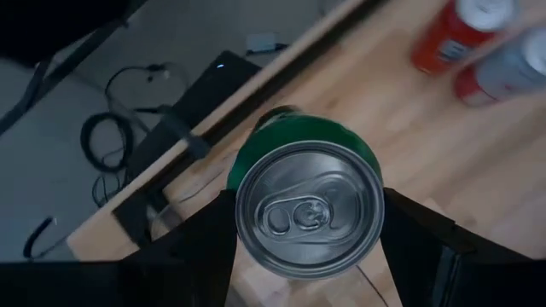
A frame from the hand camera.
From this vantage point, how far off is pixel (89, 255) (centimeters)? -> About 44 centimeters.
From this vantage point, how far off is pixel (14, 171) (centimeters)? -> About 136 centimeters.
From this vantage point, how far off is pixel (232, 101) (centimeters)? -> About 42 centimeters.
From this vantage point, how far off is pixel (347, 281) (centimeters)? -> About 39 centimeters.
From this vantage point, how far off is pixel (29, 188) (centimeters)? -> About 135 centimeters.
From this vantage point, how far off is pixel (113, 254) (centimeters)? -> About 43 centimeters.
